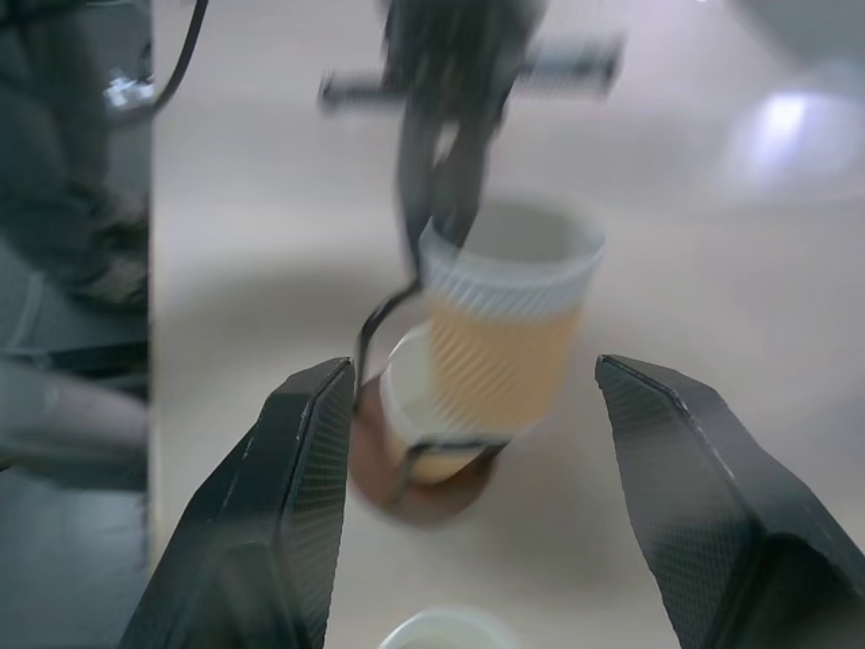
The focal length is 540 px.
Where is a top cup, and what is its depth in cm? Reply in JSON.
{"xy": [506, 296], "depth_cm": 18.1}
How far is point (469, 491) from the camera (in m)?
0.33
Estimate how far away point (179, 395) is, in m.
0.34
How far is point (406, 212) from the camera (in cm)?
20.2
